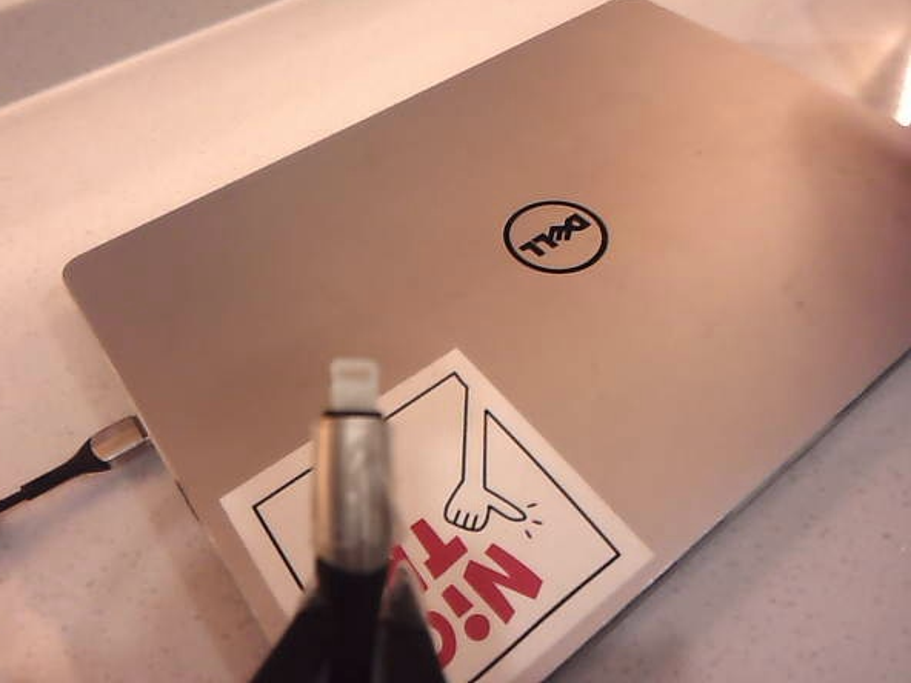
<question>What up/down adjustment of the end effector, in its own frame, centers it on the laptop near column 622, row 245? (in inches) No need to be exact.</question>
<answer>Move 1 in down.</answer>
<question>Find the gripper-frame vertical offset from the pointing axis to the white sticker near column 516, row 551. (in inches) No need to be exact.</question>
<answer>Go 3 in down.</answer>
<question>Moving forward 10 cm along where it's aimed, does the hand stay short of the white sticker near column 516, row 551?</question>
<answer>no</answer>
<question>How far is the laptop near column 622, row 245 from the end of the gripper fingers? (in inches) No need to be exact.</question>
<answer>The laptop near column 622, row 245 is 8 in away.</answer>
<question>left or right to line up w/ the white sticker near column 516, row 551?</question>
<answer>Right.</answer>
